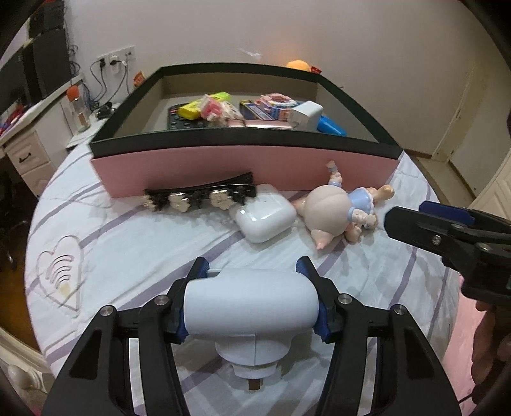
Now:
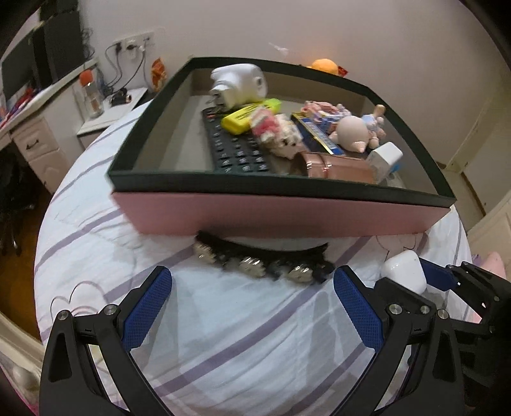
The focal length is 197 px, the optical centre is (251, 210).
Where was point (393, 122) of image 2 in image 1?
[338, 97]
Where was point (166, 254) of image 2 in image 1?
[128, 208]
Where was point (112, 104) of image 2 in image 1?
[98, 118]
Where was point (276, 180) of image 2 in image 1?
[196, 131]
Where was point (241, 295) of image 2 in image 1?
[182, 234]
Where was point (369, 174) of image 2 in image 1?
[291, 129]
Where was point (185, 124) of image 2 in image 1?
[153, 120]
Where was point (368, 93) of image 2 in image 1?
[320, 80]
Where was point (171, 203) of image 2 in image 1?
[130, 161]
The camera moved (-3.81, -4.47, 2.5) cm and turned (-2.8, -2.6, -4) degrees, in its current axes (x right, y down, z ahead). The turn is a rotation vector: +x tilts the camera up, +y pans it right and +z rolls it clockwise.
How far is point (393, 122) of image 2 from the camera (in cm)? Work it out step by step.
Match in image 1: (338, 97)
Lens distortion: too large to triangulate
Depth ≈ 19.5 cm
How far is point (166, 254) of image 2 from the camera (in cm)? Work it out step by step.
Match in image 1: (128, 208)
Lens distortion: too large to triangulate
Depth ≈ 12.0 cm
